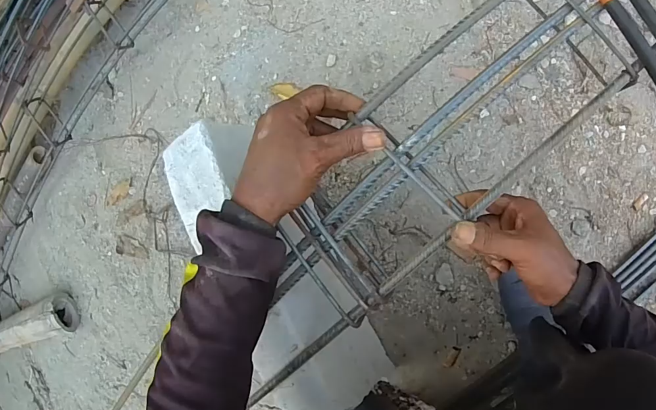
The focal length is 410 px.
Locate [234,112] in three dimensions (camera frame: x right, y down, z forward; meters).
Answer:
(-0.149, -0.141, 0.603)

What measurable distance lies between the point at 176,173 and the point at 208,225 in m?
0.16

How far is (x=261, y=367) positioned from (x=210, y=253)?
0.18m

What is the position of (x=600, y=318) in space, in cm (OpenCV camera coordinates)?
(23.0, 9.8, 28.0)

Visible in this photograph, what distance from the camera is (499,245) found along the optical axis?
301 mm

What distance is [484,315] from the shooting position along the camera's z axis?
522mm

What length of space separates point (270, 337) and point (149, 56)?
54.7 cm

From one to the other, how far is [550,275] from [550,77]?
32.0 centimetres

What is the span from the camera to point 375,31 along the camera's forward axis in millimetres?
532

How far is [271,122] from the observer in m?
0.31

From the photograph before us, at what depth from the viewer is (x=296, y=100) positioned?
323mm

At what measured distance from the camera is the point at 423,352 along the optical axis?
55.5 cm

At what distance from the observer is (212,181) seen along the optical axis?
406mm

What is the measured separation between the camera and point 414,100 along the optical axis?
526 millimetres

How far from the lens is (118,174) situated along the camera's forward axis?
69.0 cm

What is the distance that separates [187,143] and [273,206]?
0.17m

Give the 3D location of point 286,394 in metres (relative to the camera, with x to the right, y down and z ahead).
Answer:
(-0.053, 0.199, 0.401)

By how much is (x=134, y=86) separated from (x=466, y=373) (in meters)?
0.75
